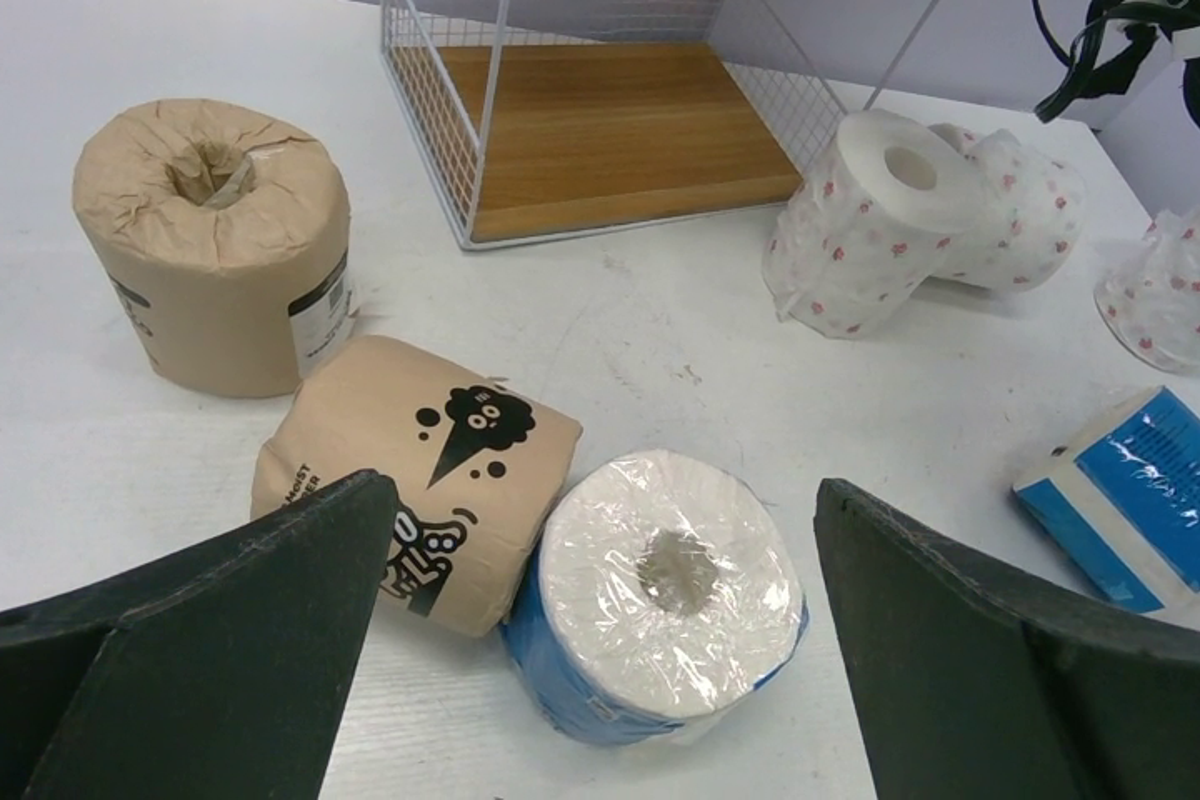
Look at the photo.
Carrying the tan paper towel roll located at <397, 412> to the tan-wrapped paper towel roll located at <210, 200> means a horizontal move to the left in the frame.
The answer for where the tan-wrapped paper towel roll located at <210, 200> is vertically in the image relative to the tan paper towel roll located at <397, 412> is up.
